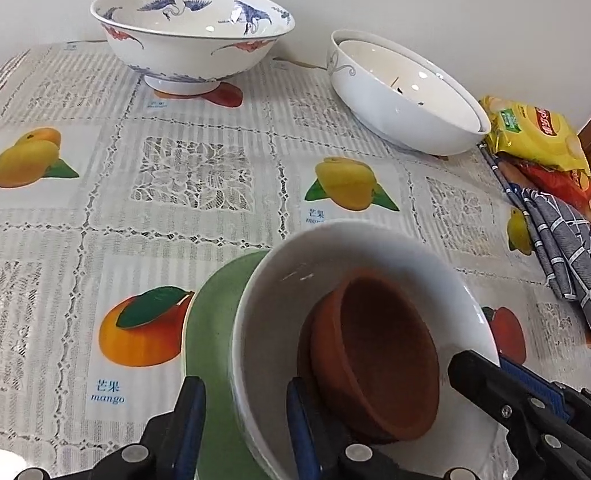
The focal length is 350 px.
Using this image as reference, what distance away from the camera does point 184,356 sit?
0.125 meters

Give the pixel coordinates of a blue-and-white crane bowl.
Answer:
(192, 32)

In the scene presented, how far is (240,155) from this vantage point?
0.858 feet

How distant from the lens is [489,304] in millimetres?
267

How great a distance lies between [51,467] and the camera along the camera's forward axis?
0.106 meters

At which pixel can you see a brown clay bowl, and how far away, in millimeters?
(377, 353), 135 millimeters

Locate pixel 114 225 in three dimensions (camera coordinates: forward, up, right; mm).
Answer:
(192, 12, -108)

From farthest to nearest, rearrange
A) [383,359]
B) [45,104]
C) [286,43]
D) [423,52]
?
[423,52] > [286,43] > [45,104] > [383,359]

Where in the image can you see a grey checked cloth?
[587,268]

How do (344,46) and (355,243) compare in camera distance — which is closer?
(355,243)

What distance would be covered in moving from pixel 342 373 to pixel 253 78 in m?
0.331

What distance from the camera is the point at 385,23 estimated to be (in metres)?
0.390

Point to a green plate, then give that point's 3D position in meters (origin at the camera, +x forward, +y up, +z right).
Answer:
(217,313), at (0.141, -0.031, -0.032)

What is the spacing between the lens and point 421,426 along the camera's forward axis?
0.116 meters

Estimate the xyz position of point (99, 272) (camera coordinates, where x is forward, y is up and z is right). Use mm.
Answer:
(172, -15, -108)

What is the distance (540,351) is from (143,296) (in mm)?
341

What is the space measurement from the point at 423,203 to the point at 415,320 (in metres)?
0.186

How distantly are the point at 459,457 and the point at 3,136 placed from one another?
366 mm

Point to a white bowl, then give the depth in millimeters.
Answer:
[280, 302], 127 millimeters

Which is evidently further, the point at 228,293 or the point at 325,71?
the point at 325,71

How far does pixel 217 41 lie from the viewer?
22.1 cm

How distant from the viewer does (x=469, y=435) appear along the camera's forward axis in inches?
4.80
